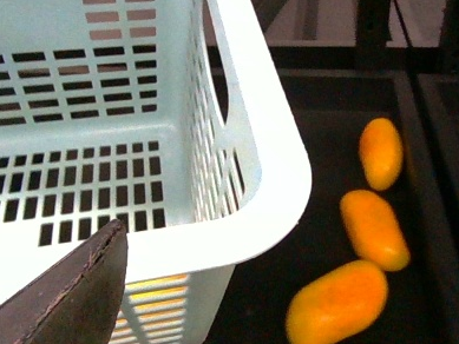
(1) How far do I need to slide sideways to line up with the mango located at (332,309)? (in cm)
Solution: It's 4.0 centimeters to the right.
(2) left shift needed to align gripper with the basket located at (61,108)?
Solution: yes
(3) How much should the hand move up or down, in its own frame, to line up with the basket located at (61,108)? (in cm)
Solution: It's 11.1 centimeters down in the gripper's frame.
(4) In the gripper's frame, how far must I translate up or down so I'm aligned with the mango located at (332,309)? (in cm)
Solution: It's 30.1 centimeters down in the gripper's frame.
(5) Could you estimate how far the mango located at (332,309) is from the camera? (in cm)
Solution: I'd say 45.0 centimeters.
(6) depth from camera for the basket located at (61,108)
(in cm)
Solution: Around 40.1 centimeters.
